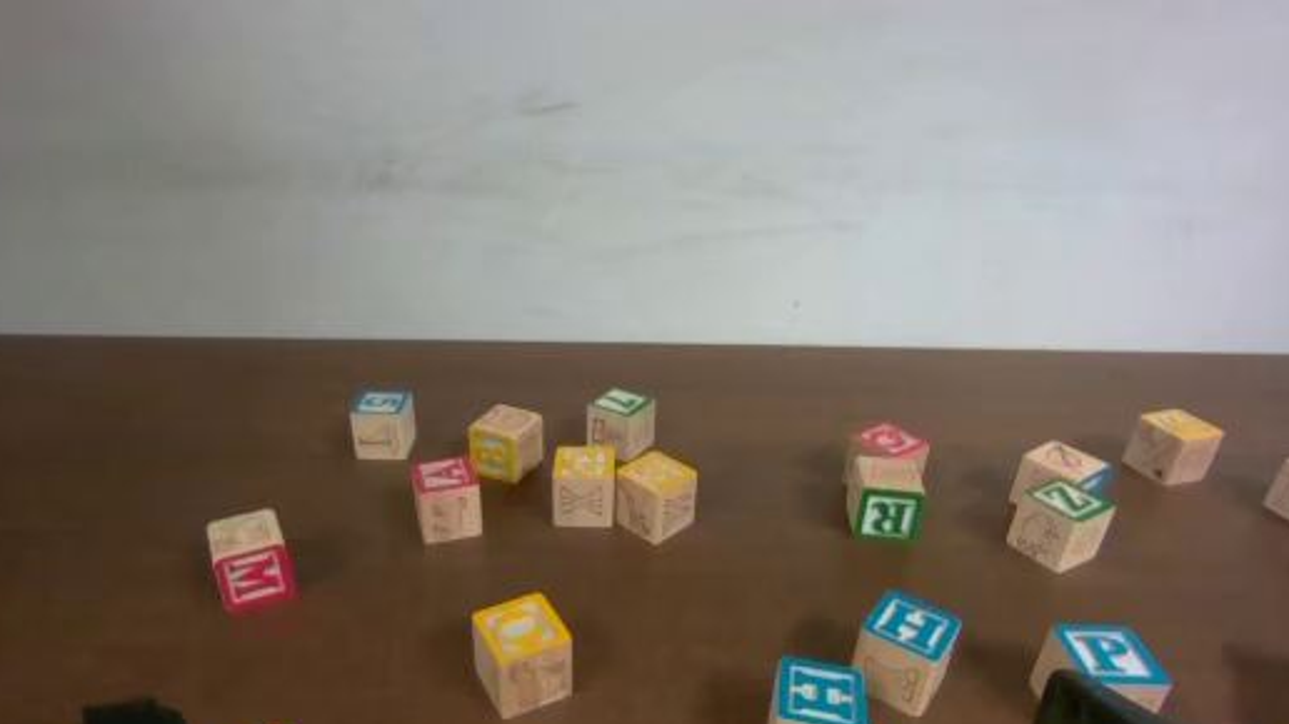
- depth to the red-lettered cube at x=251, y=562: 13.9 in.
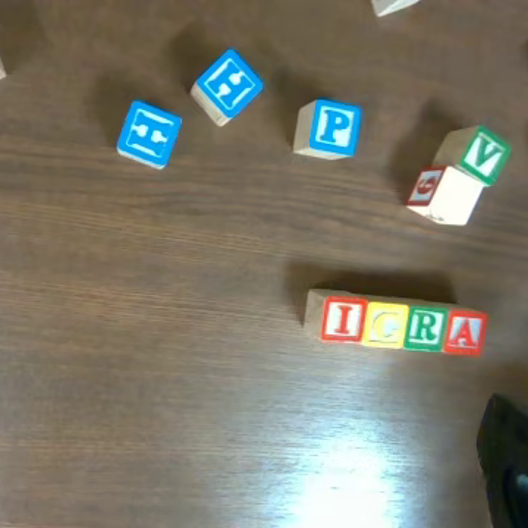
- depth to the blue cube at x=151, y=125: 10.8 in.
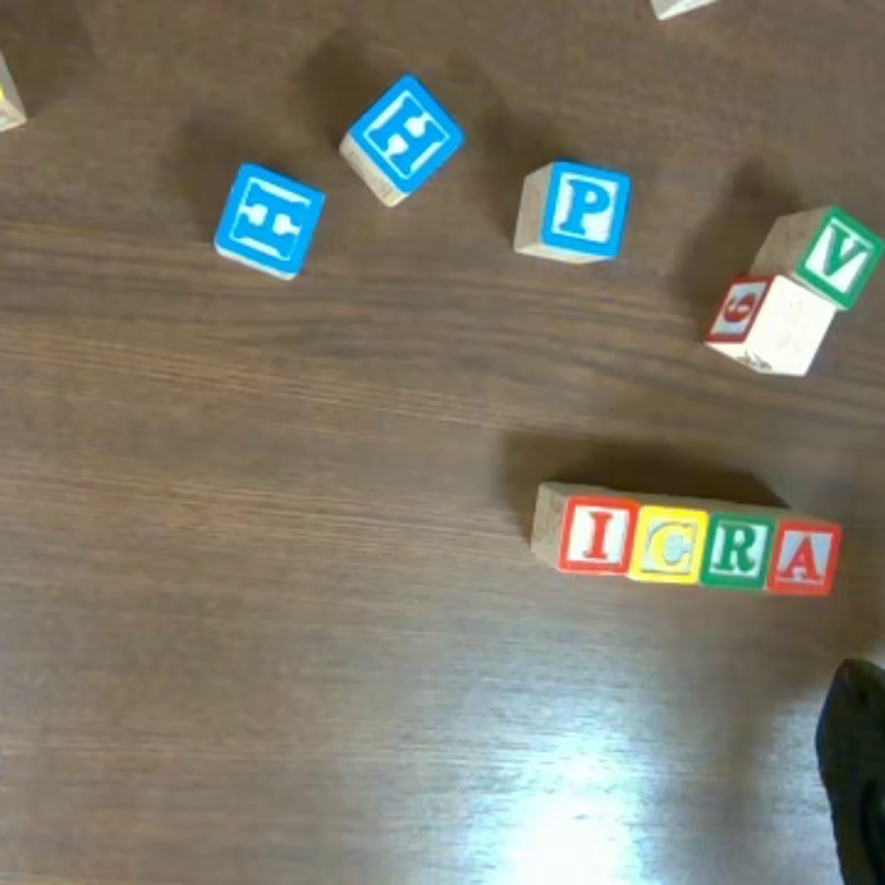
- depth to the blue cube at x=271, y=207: 10.7 in.
